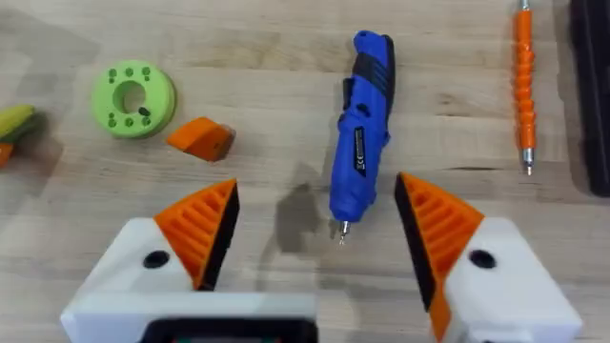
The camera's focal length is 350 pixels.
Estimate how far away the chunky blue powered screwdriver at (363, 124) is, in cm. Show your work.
Actual size ≈ 20.0 cm
Edges: (353, 222), (374, 33)
Size in the image = sqrt((374 - 353)^2 + (222 - 33)^2) = 190 px
Distance = focal length * actual size / size in the image = 350 * 20.0 / 190 = 36.8 cm
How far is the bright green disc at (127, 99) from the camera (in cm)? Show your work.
Actual size ≈ 9.0 cm
Edges: (92, 99), (174, 99)
Size in the image = 174 - 92 = 82 px
Distance = focal length * actual size / size in the image = 350 * 9.0 / 82 = 38.4 cm
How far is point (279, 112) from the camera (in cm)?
40.1
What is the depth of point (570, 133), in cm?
38.8
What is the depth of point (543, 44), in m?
0.399
